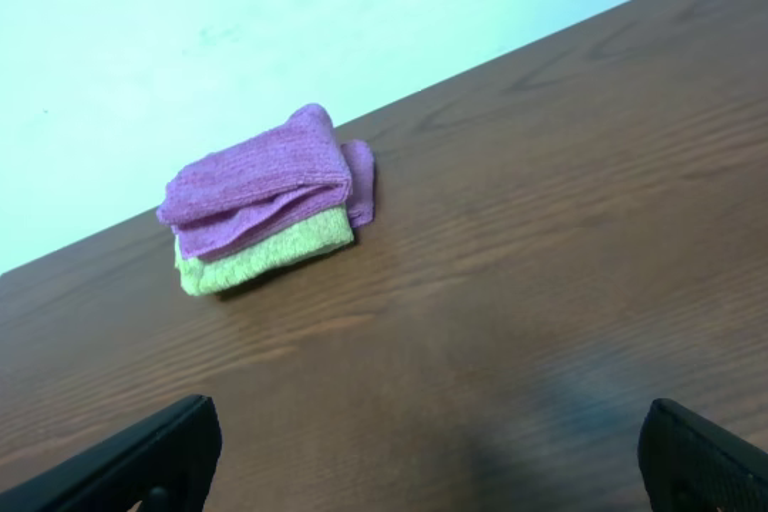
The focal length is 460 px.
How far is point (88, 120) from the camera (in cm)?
54.5
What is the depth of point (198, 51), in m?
0.53
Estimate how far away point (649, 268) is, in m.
0.28
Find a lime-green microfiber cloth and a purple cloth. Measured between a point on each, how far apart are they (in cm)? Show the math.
Lime-green microfiber cloth: at (315, 235), depth ≈ 37.7 cm
Purple cloth: at (265, 184), depth ≈ 35.5 cm
Difference across the image ≈ 5.1 cm
Depth difference = 37.7 − 35.5 = 2.2 cm
Distance = √(difference across the image² + depth difference²) = √(5.1² + 2.2²) = 5.6 cm
